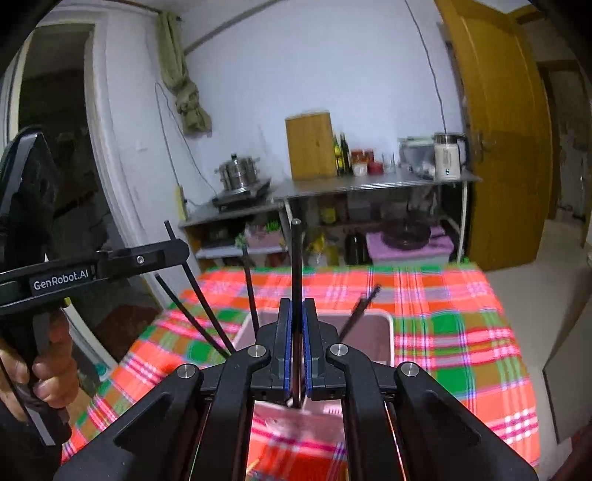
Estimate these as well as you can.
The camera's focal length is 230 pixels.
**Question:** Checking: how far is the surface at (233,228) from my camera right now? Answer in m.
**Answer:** 1.480 m

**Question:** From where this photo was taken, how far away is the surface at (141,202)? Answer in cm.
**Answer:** 108.5 cm

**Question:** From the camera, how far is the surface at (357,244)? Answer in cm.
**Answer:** 158.4 cm

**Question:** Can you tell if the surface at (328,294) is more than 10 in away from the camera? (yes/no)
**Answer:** yes

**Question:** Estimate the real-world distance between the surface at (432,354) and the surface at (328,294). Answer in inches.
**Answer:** 9.6 in

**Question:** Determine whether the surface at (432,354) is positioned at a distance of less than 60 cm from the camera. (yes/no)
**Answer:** yes

